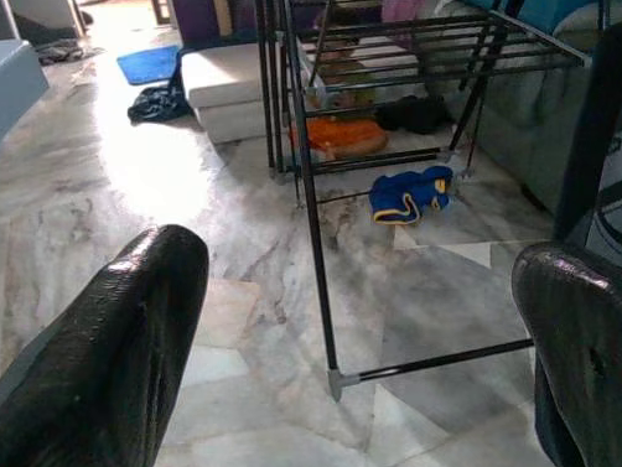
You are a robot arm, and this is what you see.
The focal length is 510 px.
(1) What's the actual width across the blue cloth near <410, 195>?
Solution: About 22.7 centimeters across.
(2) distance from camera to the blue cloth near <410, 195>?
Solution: Close to 139.4 centimeters.
